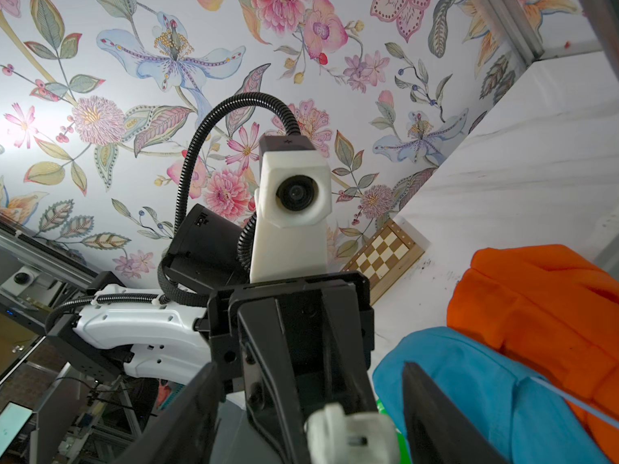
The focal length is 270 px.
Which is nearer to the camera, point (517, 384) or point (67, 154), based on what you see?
point (517, 384)

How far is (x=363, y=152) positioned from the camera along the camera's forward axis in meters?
0.661

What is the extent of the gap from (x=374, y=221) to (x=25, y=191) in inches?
31.74

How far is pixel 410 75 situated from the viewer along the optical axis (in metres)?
0.606

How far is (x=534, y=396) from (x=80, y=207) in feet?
2.688

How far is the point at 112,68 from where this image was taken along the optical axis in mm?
525

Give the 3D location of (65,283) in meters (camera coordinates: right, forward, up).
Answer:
(-0.589, 0.659, -0.115)

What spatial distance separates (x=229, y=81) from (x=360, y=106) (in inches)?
11.43

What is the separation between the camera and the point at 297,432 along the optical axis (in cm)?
9.8

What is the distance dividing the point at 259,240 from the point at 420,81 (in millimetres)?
634

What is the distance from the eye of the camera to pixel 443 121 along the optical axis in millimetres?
657

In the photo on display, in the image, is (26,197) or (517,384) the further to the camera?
(26,197)

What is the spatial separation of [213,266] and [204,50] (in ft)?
1.628

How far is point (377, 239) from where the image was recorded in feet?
2.016

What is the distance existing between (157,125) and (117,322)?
1.375 ft

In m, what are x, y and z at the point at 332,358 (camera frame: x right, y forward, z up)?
(0.011, 0.137, -0.059)

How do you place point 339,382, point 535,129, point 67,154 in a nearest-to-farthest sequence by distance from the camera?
point 339,382 → point 535,129 → point 67,154

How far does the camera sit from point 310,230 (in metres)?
0.148

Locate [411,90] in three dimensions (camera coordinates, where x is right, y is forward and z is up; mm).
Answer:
(236, 619, 305)

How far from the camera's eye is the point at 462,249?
1.502 ft

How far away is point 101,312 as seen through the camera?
32.1 cm

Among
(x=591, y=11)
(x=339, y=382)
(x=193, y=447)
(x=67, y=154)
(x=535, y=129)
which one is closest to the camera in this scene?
(x=193, y=447)

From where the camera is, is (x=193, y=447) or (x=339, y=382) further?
(x=339, y=382)
